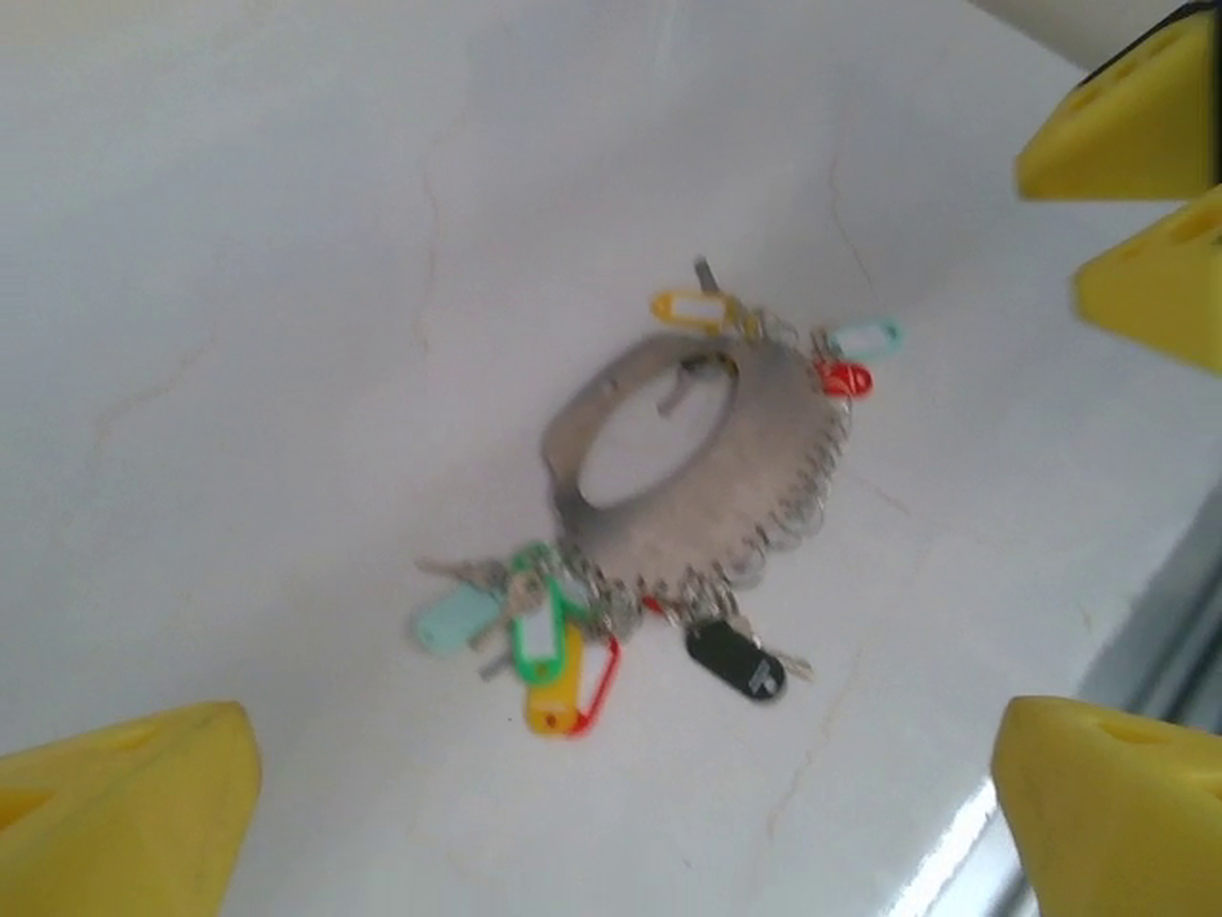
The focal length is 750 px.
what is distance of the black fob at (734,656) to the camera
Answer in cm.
The black fob at (734,656) sits about 33.6 centimetres away.

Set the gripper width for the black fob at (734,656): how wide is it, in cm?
It measures about 2.2 centimetres.

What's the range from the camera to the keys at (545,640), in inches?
Its depth is about 12.9 inches.

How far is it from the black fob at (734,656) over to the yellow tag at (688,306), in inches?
7.9 inches or so.

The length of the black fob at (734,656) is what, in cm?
Around 5.0 centimetres, longest side.

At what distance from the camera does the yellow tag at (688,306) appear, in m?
0.432 metres.

